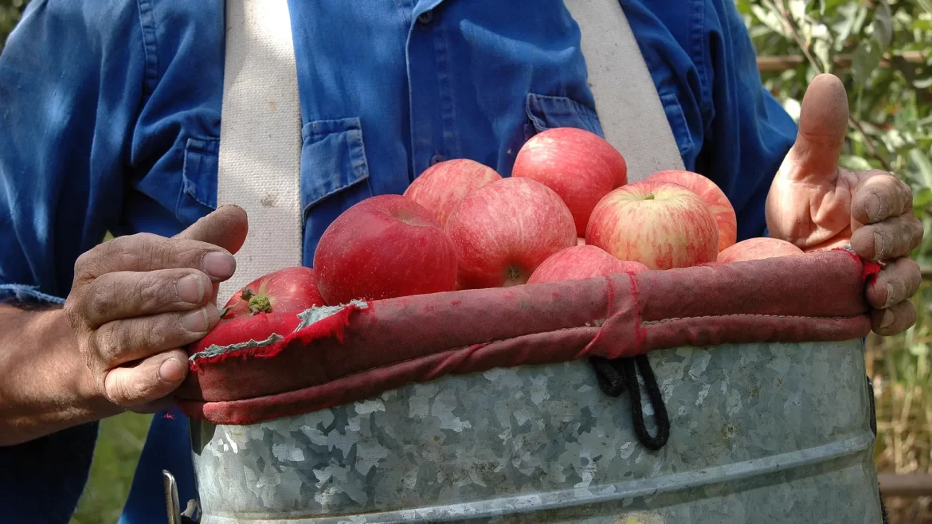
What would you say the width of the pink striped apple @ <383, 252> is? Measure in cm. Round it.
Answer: 8
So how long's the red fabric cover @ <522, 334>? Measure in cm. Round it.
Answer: 36
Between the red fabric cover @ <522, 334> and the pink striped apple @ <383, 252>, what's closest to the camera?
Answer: red fabric cover
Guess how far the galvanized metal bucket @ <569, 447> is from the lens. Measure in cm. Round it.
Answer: 66
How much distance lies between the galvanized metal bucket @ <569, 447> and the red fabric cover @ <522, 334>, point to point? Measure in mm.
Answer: 65
